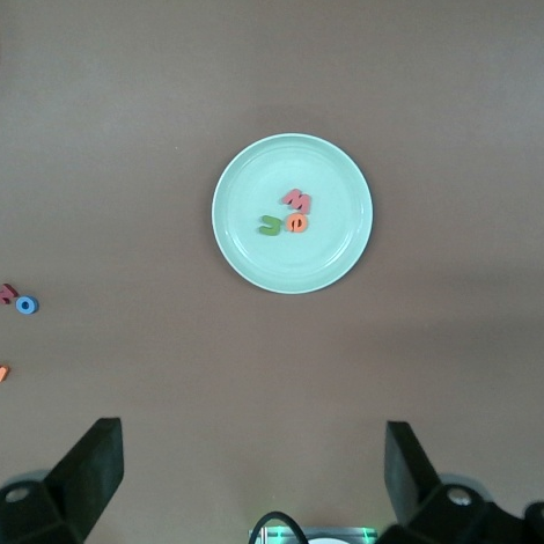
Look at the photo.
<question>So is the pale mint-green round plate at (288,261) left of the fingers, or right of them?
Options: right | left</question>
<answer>right</answer>
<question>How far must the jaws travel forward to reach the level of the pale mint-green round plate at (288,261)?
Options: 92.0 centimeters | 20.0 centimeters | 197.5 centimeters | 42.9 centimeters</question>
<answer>42.9 centimeters</answer>
